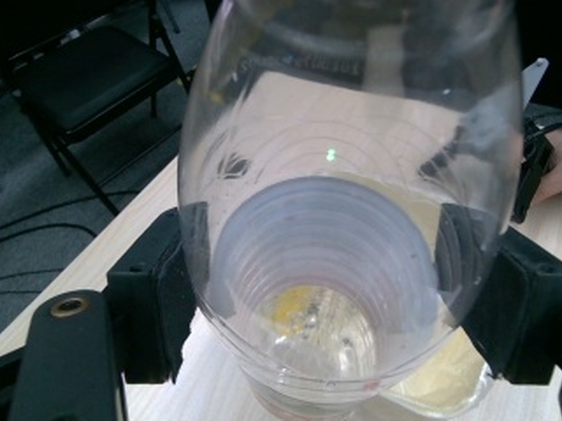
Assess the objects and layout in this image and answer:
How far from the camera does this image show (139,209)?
0.514m

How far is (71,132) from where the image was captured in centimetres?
101.1

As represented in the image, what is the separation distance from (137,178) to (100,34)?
0.491m

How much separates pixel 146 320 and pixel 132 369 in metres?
0.012

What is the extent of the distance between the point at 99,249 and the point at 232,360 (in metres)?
0.229

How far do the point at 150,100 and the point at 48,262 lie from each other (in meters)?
0.793

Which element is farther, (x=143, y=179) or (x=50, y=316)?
(x=143, y=179)

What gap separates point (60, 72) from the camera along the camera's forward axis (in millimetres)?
1145

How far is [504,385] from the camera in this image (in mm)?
337

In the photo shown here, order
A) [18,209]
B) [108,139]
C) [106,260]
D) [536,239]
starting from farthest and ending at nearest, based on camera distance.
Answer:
[108,139] > [18,209] > [106,260] > [536,239]

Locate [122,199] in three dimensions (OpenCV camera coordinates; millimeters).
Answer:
(-561, -40, 1363)

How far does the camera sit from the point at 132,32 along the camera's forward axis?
1999mm

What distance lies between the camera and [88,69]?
1.140 meters

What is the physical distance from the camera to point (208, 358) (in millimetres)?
384

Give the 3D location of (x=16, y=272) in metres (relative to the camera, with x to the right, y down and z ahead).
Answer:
(-0.855, 0.202, 1.249)

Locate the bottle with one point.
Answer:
(341, 218)

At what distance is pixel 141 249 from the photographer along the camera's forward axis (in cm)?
7.9

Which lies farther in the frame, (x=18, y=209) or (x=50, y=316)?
(x=18, y=209)
